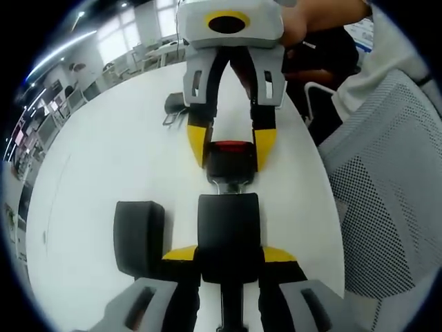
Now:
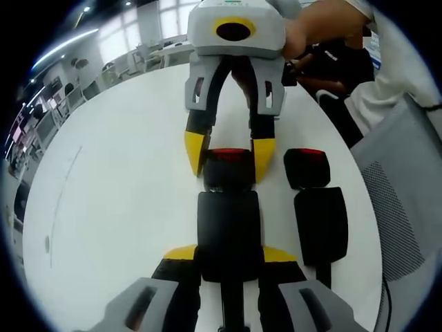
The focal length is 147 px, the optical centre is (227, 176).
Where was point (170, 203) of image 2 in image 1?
[111, 199]
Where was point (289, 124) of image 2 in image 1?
[237, 118]
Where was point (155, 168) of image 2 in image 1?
[109, 169]
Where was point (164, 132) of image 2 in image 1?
[122, 137]
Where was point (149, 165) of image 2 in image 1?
[106, 167]
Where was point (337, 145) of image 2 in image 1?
[298, 139]
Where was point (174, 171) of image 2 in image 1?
[119, 172]
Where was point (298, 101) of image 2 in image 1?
hidden
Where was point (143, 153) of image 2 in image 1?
[104, 156]
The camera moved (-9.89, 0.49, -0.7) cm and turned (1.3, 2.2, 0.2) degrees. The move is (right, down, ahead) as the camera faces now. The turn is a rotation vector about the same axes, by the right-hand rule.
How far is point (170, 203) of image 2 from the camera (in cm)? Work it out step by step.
Same point in image 1: (111, 199)
Lens distortion: too large to triangulate
Depth ≈ 15.1 cm
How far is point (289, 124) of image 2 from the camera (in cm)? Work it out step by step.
Same point in image 1: (237, 118)
Lens distortion: too large to triangulate
Depth ≈ 22.2 cm
